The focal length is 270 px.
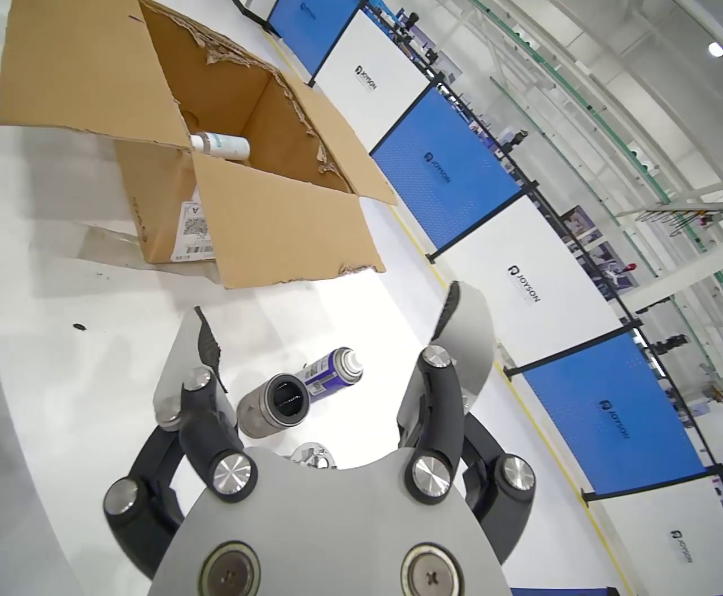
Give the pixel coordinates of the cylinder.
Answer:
[271, 403]

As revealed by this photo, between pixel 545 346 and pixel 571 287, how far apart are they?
0.600 m

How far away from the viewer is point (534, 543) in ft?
5.320

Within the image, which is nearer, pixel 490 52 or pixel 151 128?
pixel 151 128

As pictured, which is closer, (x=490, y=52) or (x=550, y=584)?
(x=550, y=584)

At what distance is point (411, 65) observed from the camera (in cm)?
279.0

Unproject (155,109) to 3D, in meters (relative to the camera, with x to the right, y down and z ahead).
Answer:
(-0.156, -0.162, 0.231)

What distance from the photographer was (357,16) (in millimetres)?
2960

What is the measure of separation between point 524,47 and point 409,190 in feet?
14.076

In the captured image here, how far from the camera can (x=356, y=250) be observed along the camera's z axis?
351mm

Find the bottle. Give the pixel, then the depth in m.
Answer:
(221, 145), 0.470 m

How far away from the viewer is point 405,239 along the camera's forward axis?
284.0 centimetres

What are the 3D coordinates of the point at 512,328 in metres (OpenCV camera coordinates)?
(1.731, 0.318, 2.685)

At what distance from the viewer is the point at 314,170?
432mm

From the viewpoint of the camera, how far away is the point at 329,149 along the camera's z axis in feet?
1.376

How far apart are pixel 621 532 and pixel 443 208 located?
3646mm

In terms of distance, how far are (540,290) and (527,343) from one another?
1.778 ft

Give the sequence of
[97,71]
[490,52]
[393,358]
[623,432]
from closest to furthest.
[97,71]
[393,358]
[623,432]
[490,52]

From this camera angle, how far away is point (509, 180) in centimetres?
249.4
